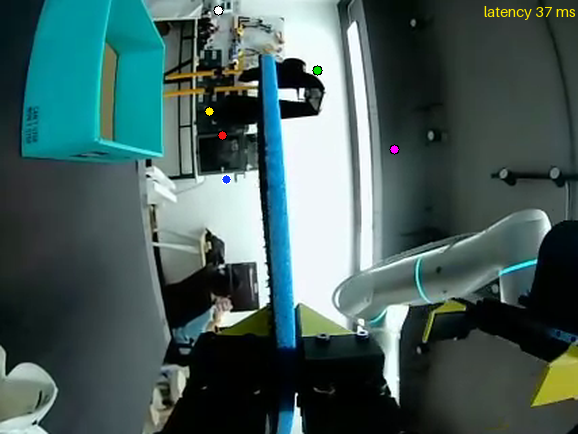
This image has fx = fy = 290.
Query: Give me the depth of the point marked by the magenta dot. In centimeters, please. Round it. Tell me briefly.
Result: Depth: 304 centimeters.
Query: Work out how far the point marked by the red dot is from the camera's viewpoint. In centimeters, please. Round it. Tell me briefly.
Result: That's 260 centimeters.
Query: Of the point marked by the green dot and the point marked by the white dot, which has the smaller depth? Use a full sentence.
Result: The point marked by the white dot is nearer the lens.
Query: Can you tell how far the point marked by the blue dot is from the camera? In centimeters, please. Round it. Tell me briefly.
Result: 303 centimeters or so.
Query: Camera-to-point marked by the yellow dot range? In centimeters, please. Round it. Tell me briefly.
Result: Maybe 249 centimeters.
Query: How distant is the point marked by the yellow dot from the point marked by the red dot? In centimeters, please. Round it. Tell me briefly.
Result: Close to 27 centimeters.
